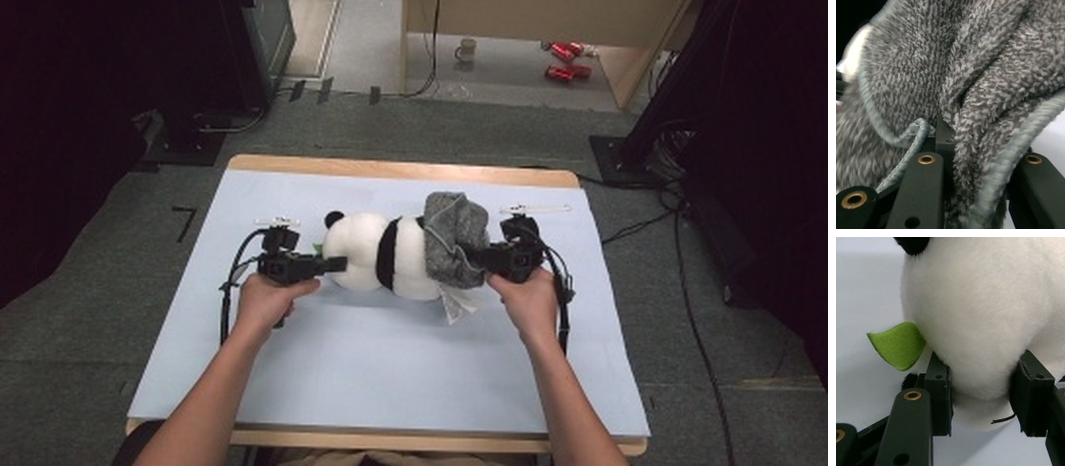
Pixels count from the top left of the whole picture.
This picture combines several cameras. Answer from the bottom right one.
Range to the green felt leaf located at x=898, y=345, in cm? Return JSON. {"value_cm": 9.0}
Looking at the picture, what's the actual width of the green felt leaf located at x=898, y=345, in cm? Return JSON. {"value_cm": 2.0}
